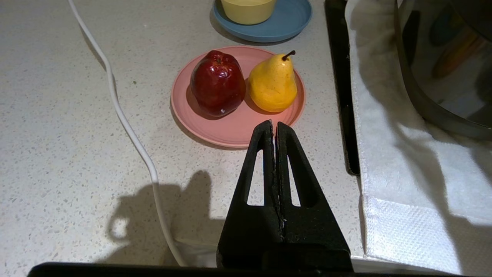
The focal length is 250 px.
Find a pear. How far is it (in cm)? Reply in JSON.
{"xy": [272, 77], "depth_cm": 31.7}
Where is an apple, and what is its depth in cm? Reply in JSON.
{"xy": [217, 85], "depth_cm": 30.8}
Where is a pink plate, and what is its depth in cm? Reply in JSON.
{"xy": [226, 131], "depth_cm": 34.0}
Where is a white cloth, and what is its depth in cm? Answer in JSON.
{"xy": [426, 166], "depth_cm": 32.2}
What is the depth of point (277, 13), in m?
0.474
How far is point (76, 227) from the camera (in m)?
0.271
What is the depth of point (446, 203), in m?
0.296
